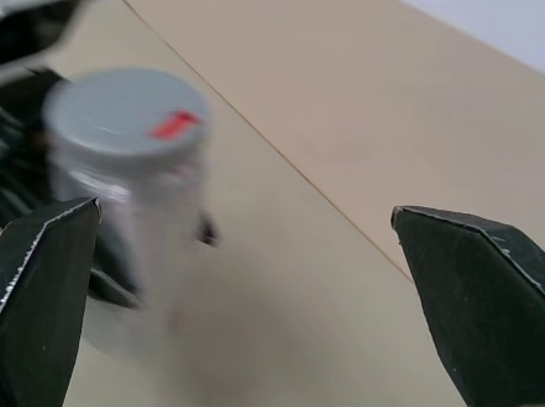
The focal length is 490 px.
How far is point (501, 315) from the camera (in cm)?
6.9
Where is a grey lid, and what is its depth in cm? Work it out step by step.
Pixel: (125, 121)
Opposite edges: (46, 121), (208, 121)
Apparent size = 208 - 46 = 162 px
Physical size ≈ 5.1 cm
Depth = focal length * physical size / apparent size = 490 * 5.1 / 162 = 15.4 cm
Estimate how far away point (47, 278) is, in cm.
7.3
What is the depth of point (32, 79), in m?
0.206
